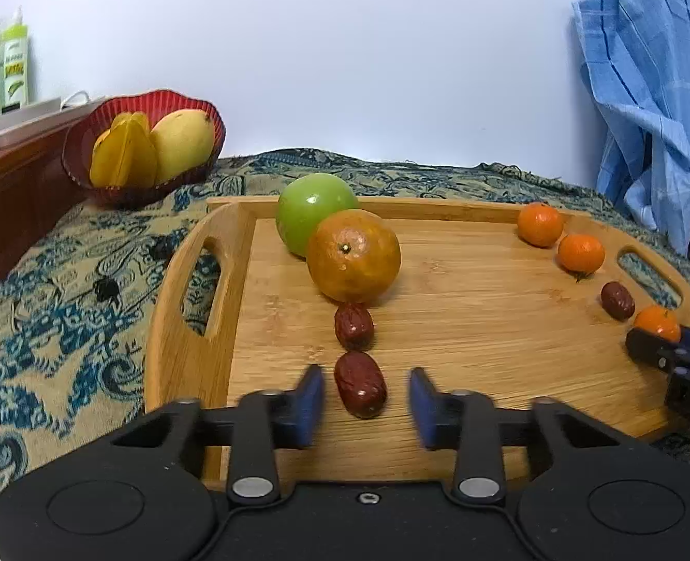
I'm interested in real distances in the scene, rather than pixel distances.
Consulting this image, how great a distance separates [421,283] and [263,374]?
0.406 feet

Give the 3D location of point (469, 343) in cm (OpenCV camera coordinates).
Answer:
(6.9, 3.5, 20.7)

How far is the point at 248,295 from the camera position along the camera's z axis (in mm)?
233

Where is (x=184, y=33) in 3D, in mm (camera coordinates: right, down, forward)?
(-281, -419, 520)

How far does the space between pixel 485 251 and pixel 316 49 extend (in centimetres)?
48.3

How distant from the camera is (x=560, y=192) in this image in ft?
1.769

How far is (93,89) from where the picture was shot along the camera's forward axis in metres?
0.538

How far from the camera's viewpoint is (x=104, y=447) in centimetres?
6.5

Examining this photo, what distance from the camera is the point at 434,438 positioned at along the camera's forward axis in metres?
0.093

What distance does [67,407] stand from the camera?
0.157 m

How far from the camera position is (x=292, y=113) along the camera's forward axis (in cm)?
62.4

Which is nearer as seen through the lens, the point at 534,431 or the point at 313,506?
the point at 313,506

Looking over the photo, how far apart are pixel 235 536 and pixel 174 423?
0.137 feet

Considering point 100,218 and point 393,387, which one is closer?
point 393,387

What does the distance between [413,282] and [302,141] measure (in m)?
0.483

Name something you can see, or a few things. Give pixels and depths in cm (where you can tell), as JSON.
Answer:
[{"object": "red bowl", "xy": [81, 163], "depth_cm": 37.8}, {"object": "green apple", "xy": [313, 212]}, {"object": "blue checked cloth", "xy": [681, 101]}, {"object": "wooden tray", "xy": [474, 318], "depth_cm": 22.6}, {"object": "patterned cloth", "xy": [60, 292], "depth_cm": 24.0}]

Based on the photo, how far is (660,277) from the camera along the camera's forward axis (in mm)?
256

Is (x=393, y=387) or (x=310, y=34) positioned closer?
(x=393, y=387)
